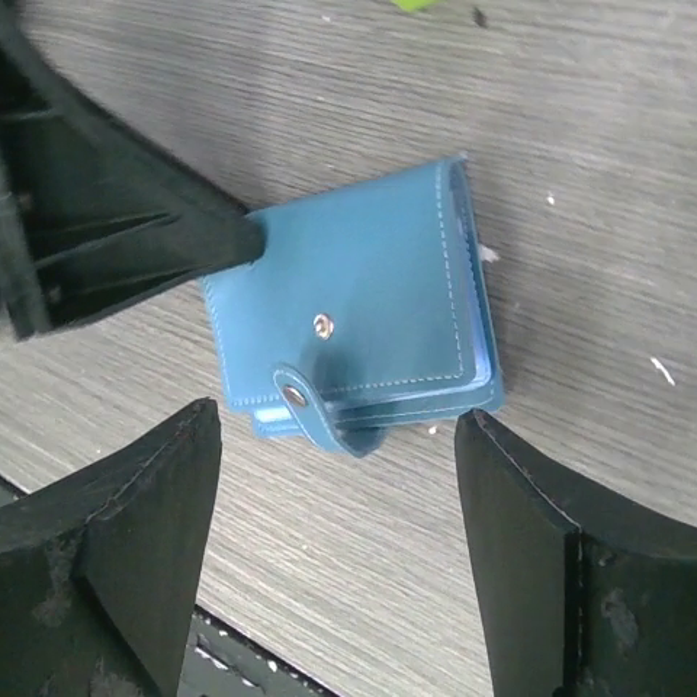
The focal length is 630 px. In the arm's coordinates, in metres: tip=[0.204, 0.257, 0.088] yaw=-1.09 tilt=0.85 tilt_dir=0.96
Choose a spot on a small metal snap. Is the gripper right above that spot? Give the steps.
Small metal snap: at (321, 323)
Where the gripper would land: (418, 381)
Error right in the picture ≈ -0.036 m
Error up in the picture ≈ 0.015 m
Picture right, in the arm's axes = (cos(yaw), sin(yaw)) = (cos(-1.09), sin(-1.09)) = (0.462, -0.887)
Picture up, in the arm's axes = (-sin(yaw), cos(yaw)) = (0.887, 0.462)
Move = error right × picture right + error up × picture up = -0.036 × (0.462, -0.887) + 0.015 × (0.887, 0.462) = (-0.003, 0.039) m
New position = tip + move = (0.204, 0.257) + (-0.003, 0.039) = (0.201, 0.296) m
Length of the move = √((-0.003)² + 0.039²) = 0.039 m
Lined up (within 0.02 m)? 0.039 ≥ 0.02, so no
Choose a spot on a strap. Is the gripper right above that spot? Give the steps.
Strap: at (305, 402)
Where the gripper would land: (418, 381)
Error right in the picture ≈ -0.034 m
Error up in the picture ≈ -0.009 m
Picture right, in the arm's axes = (cos(yaw), sin(yaw)) = (cos(-1.09), sin(-1.09)) = (0.462, -0.887)
Picture up, in the arm's axes = (-sin(yaw), cos(yaw)) = (0.887, 0.462)
Move = error right × picture right + error up × picture up = -0.034 × (0.462, -0.887) + (-0.009) × (0.887, 0.462) = (-0.024, 0.026) m
New position = tip + move = (0.204, 0.257) + (-0.024, 0.026) = (0.180, 0.283) m
Length of the move = √((-0.024)² + 0.026²) = 0.035 m
Lined up (within 0.02 m)? 0.035 ≥ 0.02, so no
